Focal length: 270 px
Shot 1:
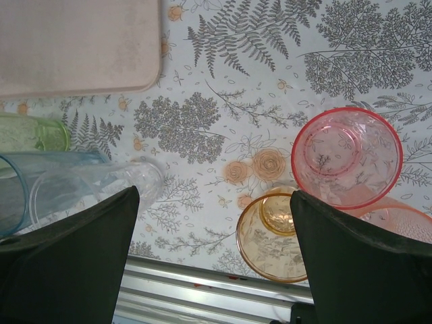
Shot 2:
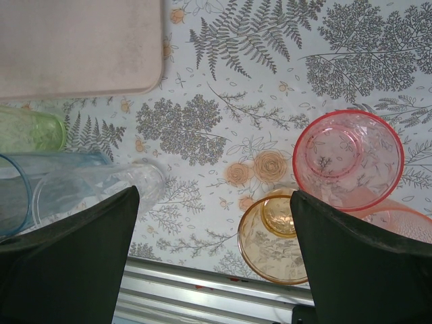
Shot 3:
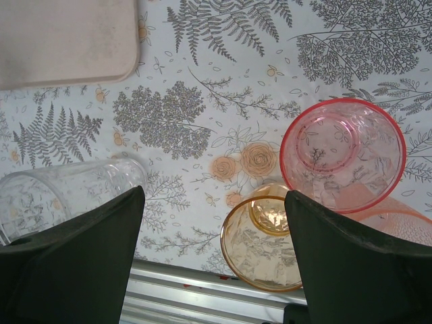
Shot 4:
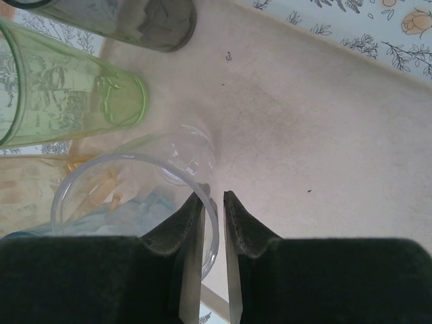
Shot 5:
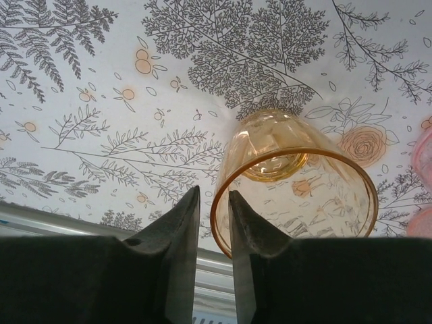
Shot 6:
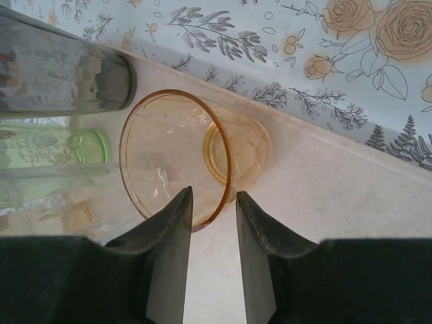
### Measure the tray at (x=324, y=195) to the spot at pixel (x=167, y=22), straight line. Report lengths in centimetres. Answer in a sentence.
The tray at (x=324, y=195) and the spot at pixel (x=167, y=22) sit about 21.3cm from each other.

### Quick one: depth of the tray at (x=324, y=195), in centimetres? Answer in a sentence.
The distance between the lens and the tray at (x=324, y=195) is 20.2cm.

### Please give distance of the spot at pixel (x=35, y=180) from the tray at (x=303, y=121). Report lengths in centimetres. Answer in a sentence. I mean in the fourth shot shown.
As the crow flies, the spot at pixel (x=35, y=180) to the tray at (x=303, y=121) is 24.3cm.

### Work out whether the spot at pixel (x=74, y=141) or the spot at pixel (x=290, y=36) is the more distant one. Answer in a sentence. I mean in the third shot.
Between the spot at pixel (x=74, y=141) and the spot at pixel (x=290, y=36), the more distant from the lens is the spot at pixel (x=74, y=141).

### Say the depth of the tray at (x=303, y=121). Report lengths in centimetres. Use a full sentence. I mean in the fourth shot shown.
The distance from the camera to the tray at (x=303, y=121) comes out to 22.9cm.

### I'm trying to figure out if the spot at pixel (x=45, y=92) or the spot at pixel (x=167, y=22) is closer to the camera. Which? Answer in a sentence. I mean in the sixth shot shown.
Looking at the spot at pixel (x=45, y=92) and the spot at pixel (x=167, y=22), what sits nearer the lens is the spot at pixel (x=45, y=92).

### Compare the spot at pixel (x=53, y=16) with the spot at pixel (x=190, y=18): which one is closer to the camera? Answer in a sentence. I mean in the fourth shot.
When the spot at pixel (x=53, y=16) and the spot at pixel (x=190, y=18) are compared by distance to the camera, the closer is the spot at pixel (x=53, y=16).

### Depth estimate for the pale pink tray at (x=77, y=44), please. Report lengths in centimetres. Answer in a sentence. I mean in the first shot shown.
From the lens, the pale pink tray at (x=77, y=44) is about 36.8cm away.

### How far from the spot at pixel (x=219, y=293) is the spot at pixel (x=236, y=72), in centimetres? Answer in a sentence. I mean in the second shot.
As the crow flies, the spot at pixel (x=236, y=72) to the spot at pixel (x=219, y=293) is 29.3cm.

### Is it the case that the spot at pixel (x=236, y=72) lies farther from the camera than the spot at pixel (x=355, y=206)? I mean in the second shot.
yes

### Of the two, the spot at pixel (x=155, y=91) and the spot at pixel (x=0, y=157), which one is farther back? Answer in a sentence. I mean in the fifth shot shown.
Given the spot at pixel (x=155, y=91) and the spot at pixel (x=0, y=157), the farther one from the lens is the spot at pixel (x=0, y=157).

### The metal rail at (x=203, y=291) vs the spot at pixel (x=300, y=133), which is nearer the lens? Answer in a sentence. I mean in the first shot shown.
Between the spot at pixel (x=300, y=133) and the metal rail at (x=203, y=291), the nearer to the camera turns out to be the spot at pixel (x=300, y=133).

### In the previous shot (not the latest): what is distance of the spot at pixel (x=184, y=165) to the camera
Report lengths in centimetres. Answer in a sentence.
Along the camera's viewing axis, the spot at pixel (x=184, y=165) is 22.5cm out.

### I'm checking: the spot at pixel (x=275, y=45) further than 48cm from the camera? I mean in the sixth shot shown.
no

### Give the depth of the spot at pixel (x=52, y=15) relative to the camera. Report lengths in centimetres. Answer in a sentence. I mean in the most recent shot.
As far as I can tell, the spot at pixel (x=52, y=15) is 33.6cm from the camera.

